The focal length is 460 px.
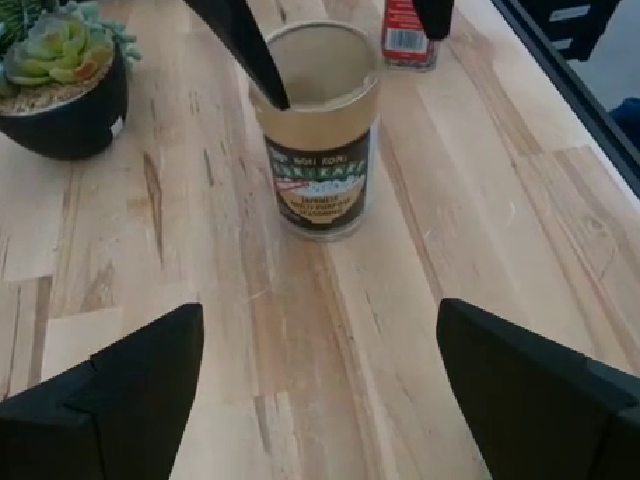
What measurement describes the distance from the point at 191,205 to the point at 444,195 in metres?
0.17

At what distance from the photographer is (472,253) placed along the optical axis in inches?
10.76

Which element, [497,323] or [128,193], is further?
[128,193]

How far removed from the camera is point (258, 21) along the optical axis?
0.41 metres

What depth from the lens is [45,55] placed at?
26.6cm

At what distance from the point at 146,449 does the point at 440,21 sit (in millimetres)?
181

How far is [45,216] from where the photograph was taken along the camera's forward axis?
11.68 inches

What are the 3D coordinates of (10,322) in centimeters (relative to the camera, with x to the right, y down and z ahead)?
(-18.5, 4.9, 25.4)

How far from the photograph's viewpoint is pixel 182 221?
0.955 ft

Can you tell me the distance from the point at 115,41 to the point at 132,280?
0.579 feet

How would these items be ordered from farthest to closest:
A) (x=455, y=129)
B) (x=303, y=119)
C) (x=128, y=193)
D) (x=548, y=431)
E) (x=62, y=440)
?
(x=455, y=129), (x=128, y=193), (x=303, y=119), (x=548, y=431), (x=62, y=440)

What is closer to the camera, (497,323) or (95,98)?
(497,323)

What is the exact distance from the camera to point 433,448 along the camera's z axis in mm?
216

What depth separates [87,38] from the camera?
0.28 m

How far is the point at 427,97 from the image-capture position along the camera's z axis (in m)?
0.35

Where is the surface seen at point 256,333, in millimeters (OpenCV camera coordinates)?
(-35, 52, 248)

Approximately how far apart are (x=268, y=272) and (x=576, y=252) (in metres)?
0.18

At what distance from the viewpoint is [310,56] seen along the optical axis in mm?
213

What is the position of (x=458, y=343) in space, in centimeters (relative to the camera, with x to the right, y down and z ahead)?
(2.9, 2.2, 9.8)

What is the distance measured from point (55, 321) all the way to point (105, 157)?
130 mm

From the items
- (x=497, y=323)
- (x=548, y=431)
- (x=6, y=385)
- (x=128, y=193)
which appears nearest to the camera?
(x=548, y=431)

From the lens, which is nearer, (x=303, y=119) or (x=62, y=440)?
(x=62, y=440)

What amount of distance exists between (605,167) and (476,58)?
131 mm
